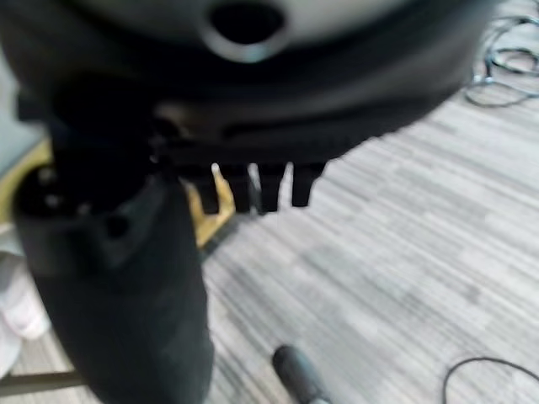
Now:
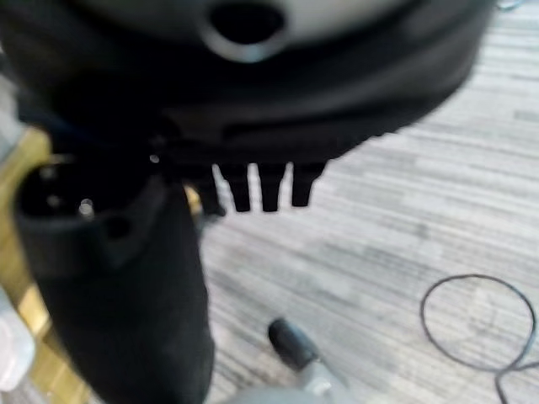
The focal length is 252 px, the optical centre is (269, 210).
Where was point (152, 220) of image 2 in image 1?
on the gripper
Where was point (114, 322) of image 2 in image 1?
on the gripper
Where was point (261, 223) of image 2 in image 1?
[300, 233]
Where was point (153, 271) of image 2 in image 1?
on the gripper
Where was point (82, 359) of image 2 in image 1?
on the gripper
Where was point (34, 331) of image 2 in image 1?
hidden
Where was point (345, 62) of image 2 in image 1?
on the gripper
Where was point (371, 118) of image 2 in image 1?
on the gripper
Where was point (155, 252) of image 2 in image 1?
on the gripper
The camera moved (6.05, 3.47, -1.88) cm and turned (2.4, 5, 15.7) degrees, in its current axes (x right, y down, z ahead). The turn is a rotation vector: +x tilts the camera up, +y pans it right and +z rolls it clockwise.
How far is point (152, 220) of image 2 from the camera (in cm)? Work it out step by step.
Same point in image 1: it moves with the camera, so can't triangulate
Estimated depth ≈ 6.8 cm
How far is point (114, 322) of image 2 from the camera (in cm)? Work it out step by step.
Same point in image 1: it moves with the camera, so can't triangulate
Estimated depth ≈ 6.8 cm
